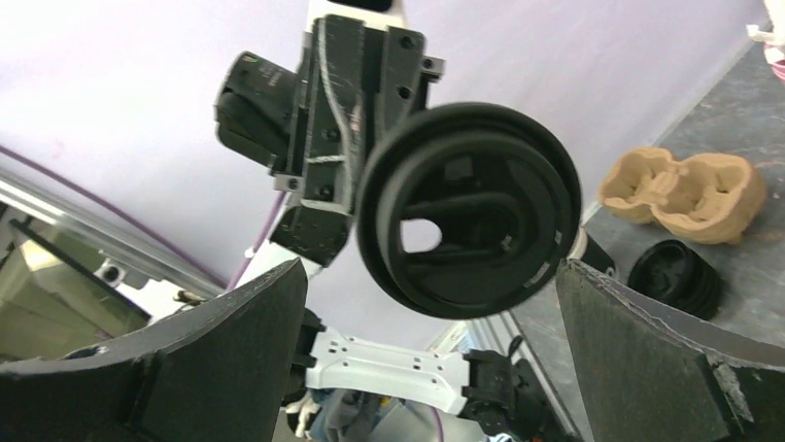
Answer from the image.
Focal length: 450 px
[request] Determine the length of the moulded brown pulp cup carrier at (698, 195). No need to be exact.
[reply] 211 millimeters
